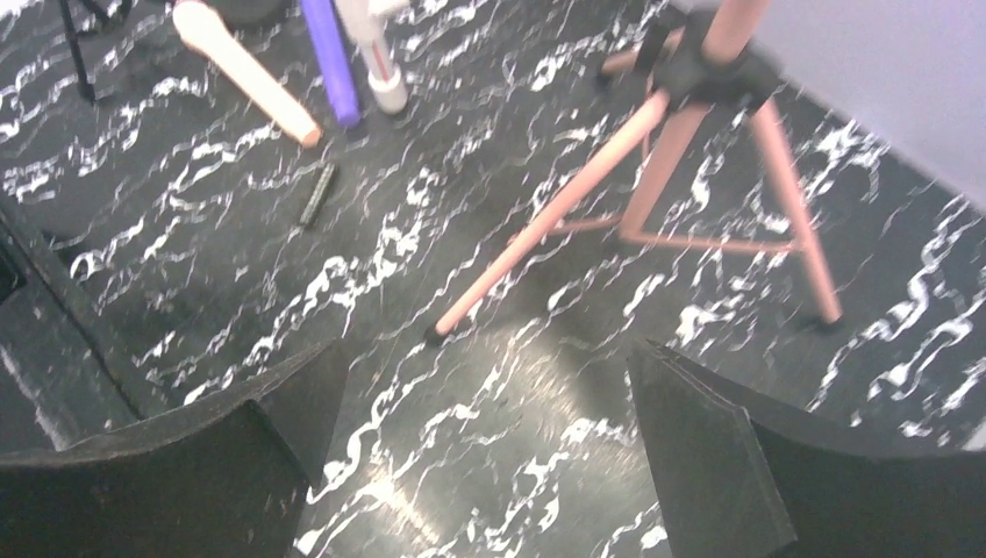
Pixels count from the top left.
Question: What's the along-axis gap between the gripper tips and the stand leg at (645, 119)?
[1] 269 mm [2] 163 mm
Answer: 2

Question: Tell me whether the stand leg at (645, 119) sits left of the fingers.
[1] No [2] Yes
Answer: 1

